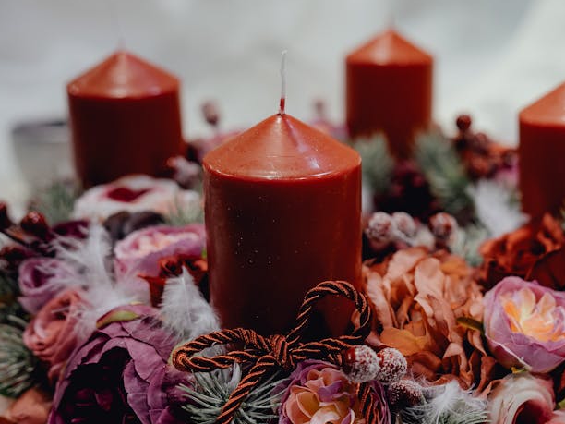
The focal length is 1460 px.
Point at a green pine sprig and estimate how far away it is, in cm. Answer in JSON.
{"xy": [244, 417], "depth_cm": 62.1}
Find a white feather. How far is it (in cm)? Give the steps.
Pixel: (96, 272)
Edges: (72, 237), (116, 306)
Apparent size = sqrt((116 - 72)^2 + (306 - 237)^2) = 82 px
Real size: about 3.9 cm
Distance = focal length * real size / apparent size = 1460 * 3.9 / 82 = 69.4 cm
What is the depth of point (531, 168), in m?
0.751
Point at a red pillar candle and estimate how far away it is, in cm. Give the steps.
Pixel: (281, 222)
Edges: (266, 333), (293, 117)
Apparent size = sqrt((293 - 266)^2 + (333 - 117)^2) = 218 px
Real size: about 9.5 cm
Distance = focal length * real size / apparent size = 1460 * 9.5 / 218 = 63.6 cm
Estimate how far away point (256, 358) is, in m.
0.631
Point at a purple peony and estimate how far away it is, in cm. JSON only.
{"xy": [114, 405], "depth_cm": 63.6}
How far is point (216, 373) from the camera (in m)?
0.631
